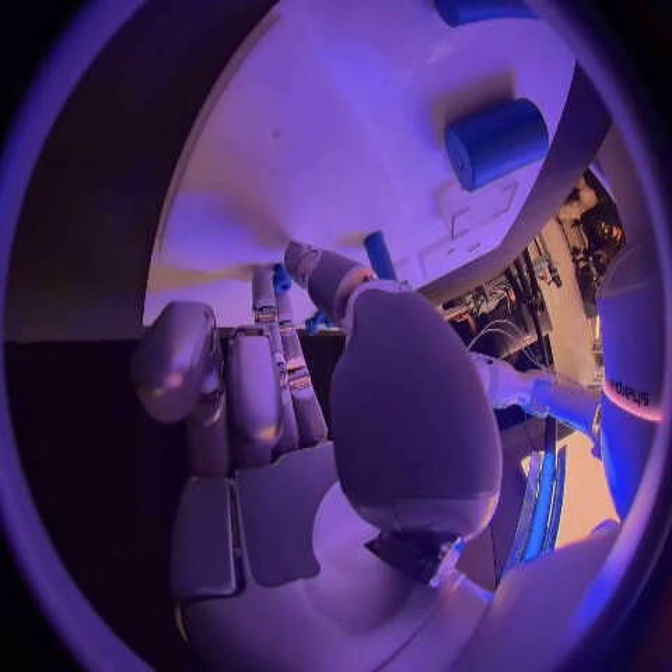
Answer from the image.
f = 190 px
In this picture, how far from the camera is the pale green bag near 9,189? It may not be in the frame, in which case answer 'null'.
null
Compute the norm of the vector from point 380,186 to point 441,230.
Around 10.4 cm, point to point.
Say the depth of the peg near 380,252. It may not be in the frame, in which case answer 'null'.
12.6 cm.
